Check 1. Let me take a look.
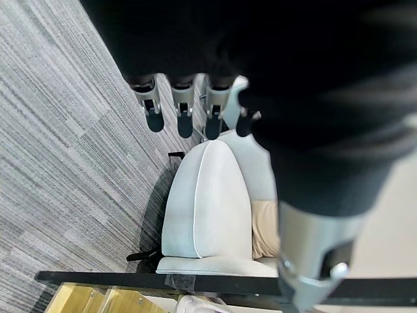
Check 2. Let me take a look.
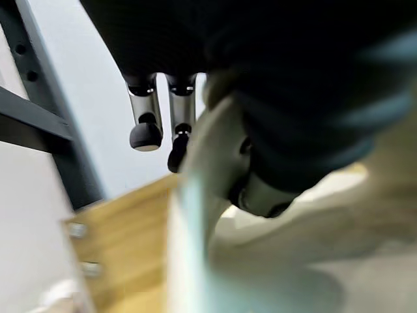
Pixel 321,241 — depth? 15.6 centimetres
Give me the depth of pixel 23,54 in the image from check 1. 61.4 centimetres
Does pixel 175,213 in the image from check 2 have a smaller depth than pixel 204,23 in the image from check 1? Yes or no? no
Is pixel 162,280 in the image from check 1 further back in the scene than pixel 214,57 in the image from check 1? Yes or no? yes
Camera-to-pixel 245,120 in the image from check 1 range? 14.7 centimetres
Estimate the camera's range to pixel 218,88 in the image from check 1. 12.8 centimetres
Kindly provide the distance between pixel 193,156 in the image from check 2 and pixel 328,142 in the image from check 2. 4.9 centimetres
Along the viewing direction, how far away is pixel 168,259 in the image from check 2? 16.5 centimetres
